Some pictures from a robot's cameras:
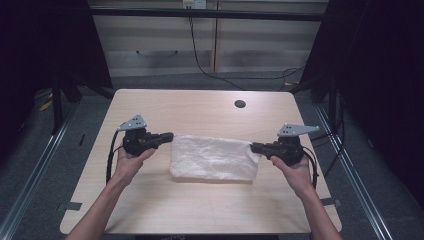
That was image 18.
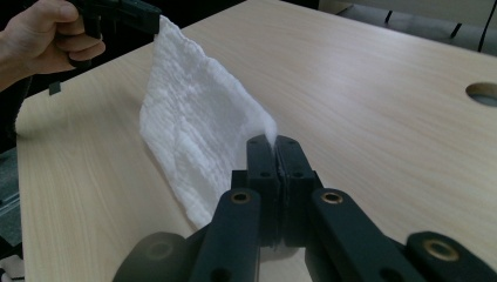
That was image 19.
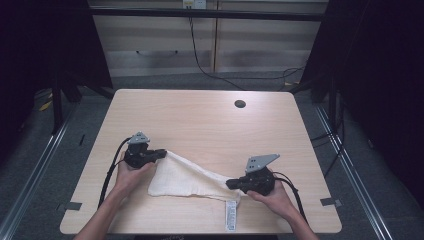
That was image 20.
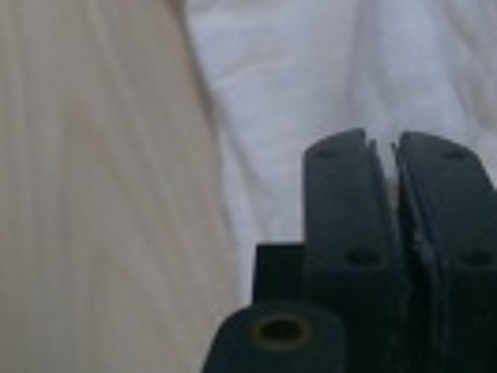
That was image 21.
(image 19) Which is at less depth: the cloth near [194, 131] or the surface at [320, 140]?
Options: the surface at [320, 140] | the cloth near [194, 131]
the cloth near [194, 131]
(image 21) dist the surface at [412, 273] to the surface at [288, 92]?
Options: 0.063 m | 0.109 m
0.109 m
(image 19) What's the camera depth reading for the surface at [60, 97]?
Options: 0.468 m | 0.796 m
0.468 m
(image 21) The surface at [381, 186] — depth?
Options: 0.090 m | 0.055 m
0.090 m
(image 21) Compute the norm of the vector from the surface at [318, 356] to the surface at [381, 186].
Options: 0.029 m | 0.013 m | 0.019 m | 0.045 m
0.029 m
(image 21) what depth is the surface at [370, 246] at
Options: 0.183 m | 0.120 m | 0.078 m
0.078 m
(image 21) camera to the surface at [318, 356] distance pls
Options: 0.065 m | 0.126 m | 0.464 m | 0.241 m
0.065 m
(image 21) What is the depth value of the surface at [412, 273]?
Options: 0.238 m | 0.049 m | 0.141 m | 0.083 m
0.083 m
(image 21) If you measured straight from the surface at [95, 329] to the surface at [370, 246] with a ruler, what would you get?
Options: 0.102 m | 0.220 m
0.102 m
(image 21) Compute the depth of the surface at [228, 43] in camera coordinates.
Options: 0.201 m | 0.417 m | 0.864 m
0.201 m
